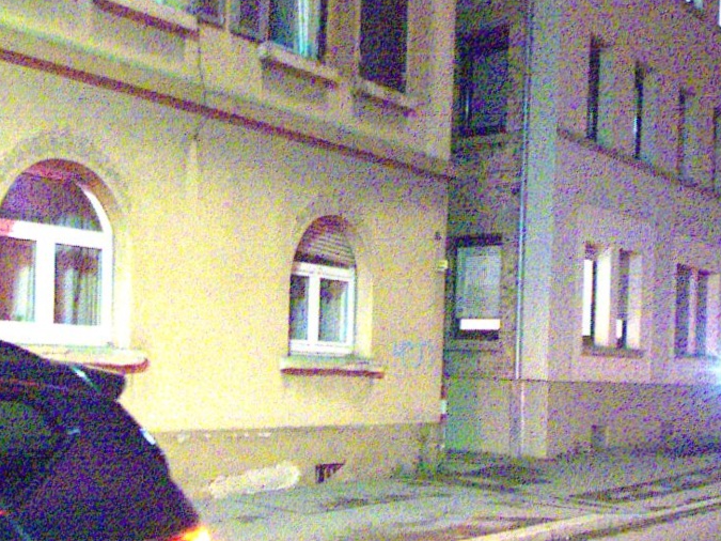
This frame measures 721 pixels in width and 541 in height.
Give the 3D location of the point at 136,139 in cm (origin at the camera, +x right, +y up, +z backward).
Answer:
(-204, 117, -963)

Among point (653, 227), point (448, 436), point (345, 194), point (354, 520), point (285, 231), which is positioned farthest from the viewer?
point (653, 227)

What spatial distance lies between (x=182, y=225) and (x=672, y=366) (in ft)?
42.6

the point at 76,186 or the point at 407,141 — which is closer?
the point at 76,186

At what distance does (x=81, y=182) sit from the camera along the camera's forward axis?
30.6 feet

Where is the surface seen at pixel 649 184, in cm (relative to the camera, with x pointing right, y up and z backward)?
(477, 135, -1976)

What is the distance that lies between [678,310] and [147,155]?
13.6 metres

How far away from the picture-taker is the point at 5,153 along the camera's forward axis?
8.37 meters

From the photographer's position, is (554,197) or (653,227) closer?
(554,197)

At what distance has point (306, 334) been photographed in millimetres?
12201

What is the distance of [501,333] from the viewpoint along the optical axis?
1725cm

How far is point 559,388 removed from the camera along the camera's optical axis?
1667cm

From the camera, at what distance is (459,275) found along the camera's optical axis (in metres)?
17.8

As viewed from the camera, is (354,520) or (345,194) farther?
(345,194)

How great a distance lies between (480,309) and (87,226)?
894 cm

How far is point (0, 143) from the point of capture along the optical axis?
834cm

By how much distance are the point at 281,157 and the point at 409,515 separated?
389cm

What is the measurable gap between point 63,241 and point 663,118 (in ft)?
44.0

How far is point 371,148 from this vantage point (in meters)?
12.7

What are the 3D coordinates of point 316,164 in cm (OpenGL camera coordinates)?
(-50, 112, -1194)

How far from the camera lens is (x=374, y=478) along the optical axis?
12.4 m

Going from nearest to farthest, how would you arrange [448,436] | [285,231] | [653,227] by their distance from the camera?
[285,231], [448,436], [653,227]

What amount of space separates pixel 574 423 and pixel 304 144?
24.0 ft
